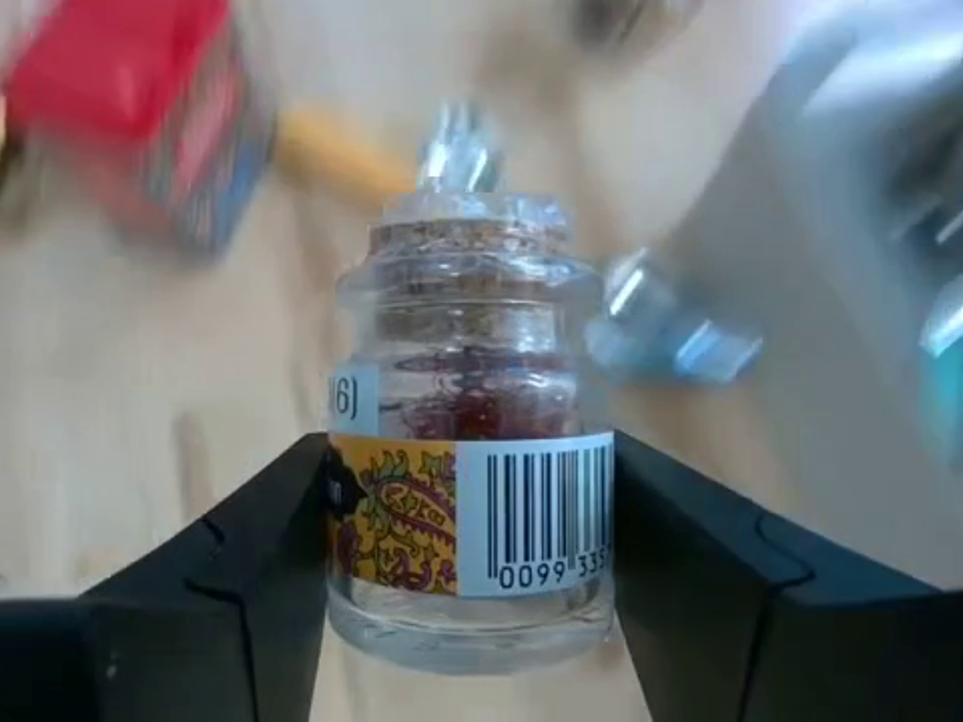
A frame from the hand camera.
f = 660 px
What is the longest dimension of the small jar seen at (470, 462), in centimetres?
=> 6.1 centimetres
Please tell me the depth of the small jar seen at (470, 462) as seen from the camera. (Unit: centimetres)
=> 7.9 centimetres
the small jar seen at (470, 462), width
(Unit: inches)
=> 1.4 inches
